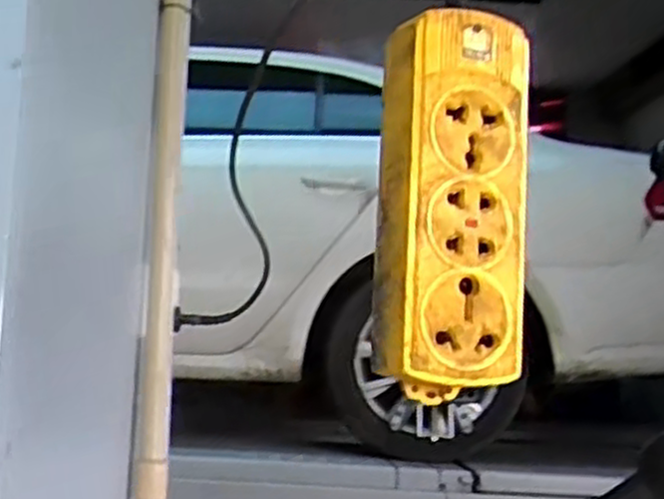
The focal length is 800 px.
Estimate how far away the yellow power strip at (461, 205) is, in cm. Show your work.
Edge pixels: (456, 7), (445, 401)
True size ≈ 19.4 cm
Apparent size = √((456 − 445)² + (401 − 7)²) = 394 px
Distance = focal length × true size ÷ apparent size = 800 × 19.4 ÷ 394 = 39.4 cm
